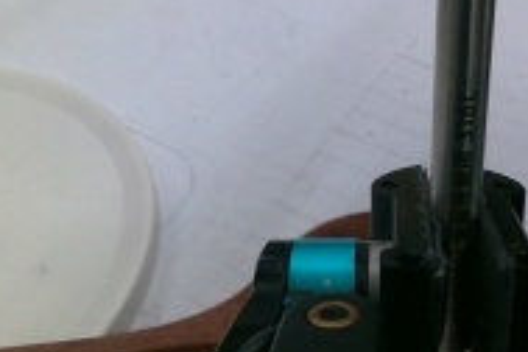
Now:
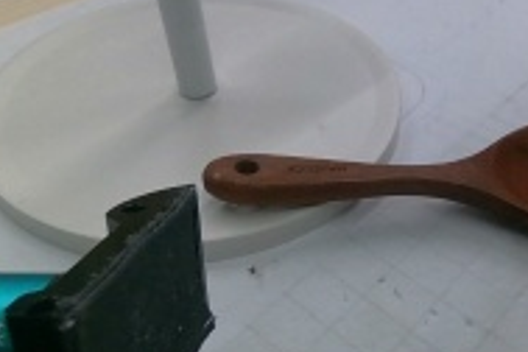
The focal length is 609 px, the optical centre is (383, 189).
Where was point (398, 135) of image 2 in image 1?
[154, 258]
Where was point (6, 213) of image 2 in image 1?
out of view
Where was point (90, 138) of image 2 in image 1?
out of view
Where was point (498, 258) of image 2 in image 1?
out of view
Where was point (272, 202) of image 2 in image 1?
out of view
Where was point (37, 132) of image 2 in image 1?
out of view
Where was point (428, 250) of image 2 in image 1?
out of view
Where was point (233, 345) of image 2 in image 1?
out of view
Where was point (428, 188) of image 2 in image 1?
out of view
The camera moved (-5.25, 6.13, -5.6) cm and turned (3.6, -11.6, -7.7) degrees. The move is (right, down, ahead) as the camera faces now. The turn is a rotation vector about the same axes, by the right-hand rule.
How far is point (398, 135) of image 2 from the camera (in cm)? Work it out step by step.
Same point in image 1: (154, 258)
Lens distortion: small
Corrected for the turn = (154, 258) rotated by (-3.6, 11.6, 7.7) degrees = (276, 270)
Disparity in y = 270 − 135 = 135 px
Pixels from centre = 270 − 189 = 81 px
Depth = (focal length × move down − pixels from centre × move ahead) / disparity = (609 × 6.13 − 81 × (-5.6)) / 135 = (3733.17 − (-453.6)) / 135 = 4186.77 / 135 = 31.0 cm
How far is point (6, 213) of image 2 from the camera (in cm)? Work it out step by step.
Same point in image 1: out of view, so can't triangulate
Depth by eye ≈ 25.8 cm
